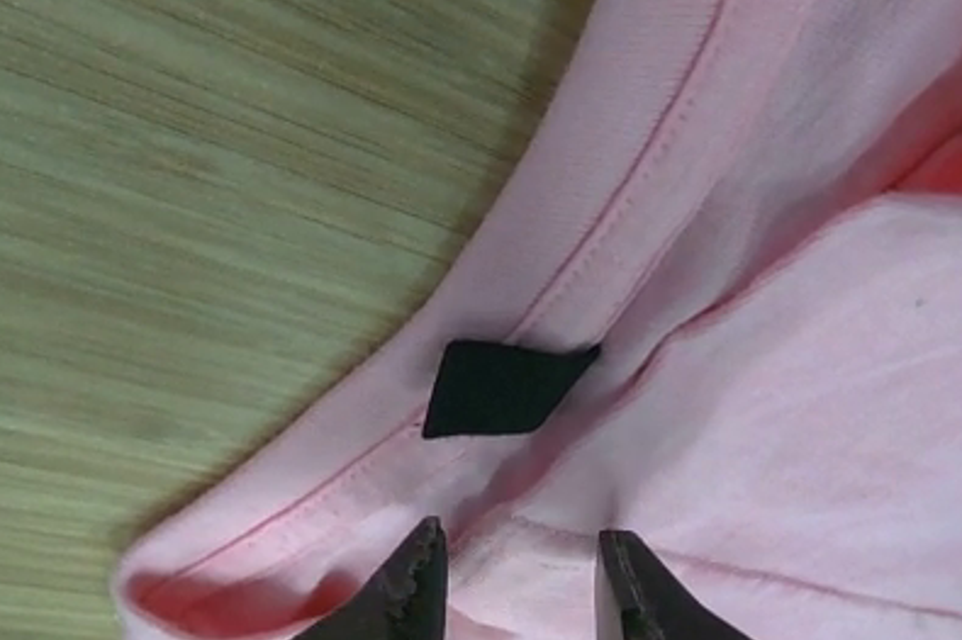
left or right of the gripper, the salmon-pink soft cloth t-shirt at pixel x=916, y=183?
=> right
How far ahead of the fingertips is the salmon-pink soft cloth t-shirt, measured along the gripper's pointing direction? (Unit: millimeters) Number only.
=> 7
